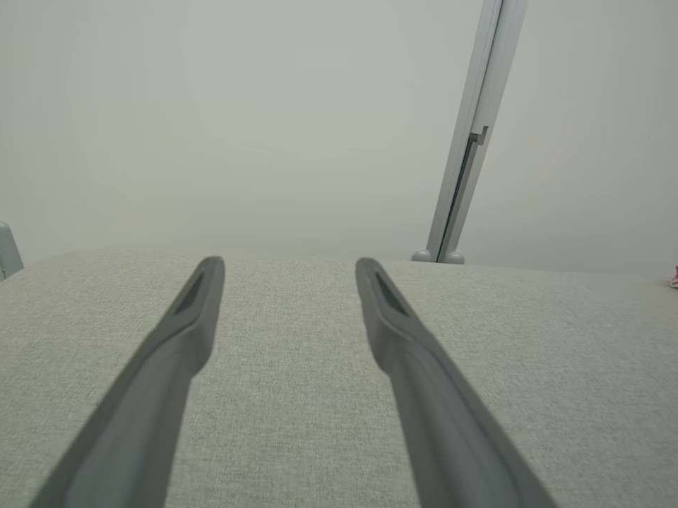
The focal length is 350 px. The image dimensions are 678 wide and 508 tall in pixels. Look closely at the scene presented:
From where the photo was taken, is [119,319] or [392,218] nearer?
[119,319]

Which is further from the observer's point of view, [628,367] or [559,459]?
[628,367]

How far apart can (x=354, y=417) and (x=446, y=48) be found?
1.997ft

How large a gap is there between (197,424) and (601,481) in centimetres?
25.4

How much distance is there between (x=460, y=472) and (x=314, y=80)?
0.66m

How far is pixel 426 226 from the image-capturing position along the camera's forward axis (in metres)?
0.76

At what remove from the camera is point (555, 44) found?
0.60 m

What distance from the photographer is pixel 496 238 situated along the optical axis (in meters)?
0.78

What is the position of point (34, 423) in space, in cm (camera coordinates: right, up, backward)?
(-20.4, -11.6, -21.0)

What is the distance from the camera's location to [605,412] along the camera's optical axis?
0.27m

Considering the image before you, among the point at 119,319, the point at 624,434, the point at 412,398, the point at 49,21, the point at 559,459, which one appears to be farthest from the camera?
the point at 49,21

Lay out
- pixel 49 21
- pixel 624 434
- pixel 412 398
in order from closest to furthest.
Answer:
pixel 412 398
pixel 624 434
pixel 49 21

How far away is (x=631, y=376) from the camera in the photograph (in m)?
0.30

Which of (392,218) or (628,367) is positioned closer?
(628,367)

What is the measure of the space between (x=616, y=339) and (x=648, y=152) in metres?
0.56

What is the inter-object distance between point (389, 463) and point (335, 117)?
0.57 metres

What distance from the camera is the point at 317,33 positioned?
574 millimetres

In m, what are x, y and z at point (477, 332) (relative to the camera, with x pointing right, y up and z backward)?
(0.127, -0.072, -0.335)

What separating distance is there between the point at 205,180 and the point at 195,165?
1.46 inches

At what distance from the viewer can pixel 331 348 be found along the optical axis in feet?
0.98

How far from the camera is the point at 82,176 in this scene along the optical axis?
0.67 metres

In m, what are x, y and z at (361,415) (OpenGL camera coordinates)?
(0.015, -0.112, -0.244)

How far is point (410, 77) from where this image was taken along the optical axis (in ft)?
2.02
